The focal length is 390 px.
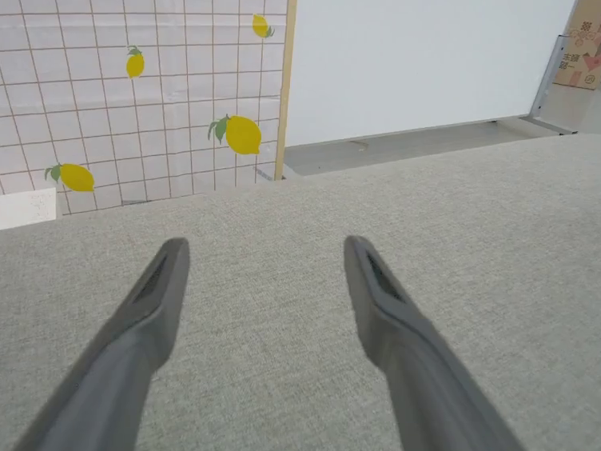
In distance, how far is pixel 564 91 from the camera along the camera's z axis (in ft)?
7.72

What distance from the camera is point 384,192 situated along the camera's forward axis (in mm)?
322

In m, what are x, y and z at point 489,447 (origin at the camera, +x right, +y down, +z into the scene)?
(0.031, 0.037, 0.068)

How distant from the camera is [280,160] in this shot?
89.8 cm

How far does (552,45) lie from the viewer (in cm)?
145.0

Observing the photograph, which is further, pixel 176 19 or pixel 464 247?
pixel 176 19

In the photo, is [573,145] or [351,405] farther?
[573,145]

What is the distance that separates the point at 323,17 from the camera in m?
0.96

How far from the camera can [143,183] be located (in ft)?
2.51

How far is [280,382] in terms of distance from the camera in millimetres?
162

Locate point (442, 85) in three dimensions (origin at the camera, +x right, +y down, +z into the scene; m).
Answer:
(0.439, -0.441, 1.288)

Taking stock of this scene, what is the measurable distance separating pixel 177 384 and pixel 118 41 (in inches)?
25.04

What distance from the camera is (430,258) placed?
24.8cm

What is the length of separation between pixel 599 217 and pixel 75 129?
2.355ft

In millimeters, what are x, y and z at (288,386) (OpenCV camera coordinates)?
(-5, 65, 160)

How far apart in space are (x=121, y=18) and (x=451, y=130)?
51.36 inches

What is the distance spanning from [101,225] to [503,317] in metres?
0.24

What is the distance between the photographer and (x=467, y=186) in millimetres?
347

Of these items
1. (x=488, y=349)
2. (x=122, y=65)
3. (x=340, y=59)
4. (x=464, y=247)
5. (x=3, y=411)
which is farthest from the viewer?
(x=340, y=59)

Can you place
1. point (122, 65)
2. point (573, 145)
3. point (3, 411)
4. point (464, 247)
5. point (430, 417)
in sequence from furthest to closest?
1. point (122, 65)
2. point (573, 145)
3. point (464, 247)
4. point (3, 411)
5. point (430, 417)

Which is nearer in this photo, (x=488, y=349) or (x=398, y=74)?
(x=488, y=349)

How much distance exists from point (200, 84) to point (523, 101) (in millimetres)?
1305

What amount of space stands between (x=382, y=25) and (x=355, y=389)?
1092 millimetres
